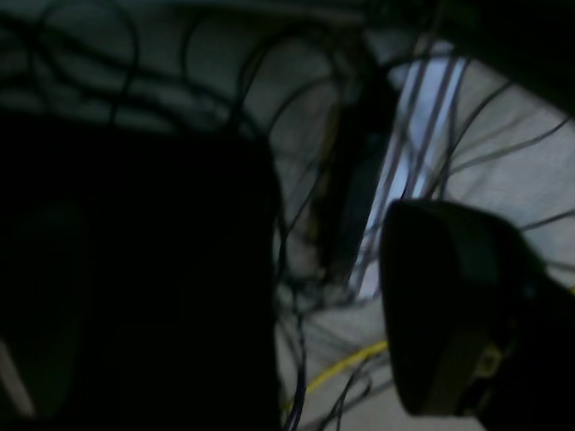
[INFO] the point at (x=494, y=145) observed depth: 780 mm
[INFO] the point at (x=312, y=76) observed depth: 664 mm
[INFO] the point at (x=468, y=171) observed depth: 793 mm
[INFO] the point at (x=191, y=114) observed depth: 660 mm
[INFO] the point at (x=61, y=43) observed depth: 598 mm
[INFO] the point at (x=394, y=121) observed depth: 686 mm
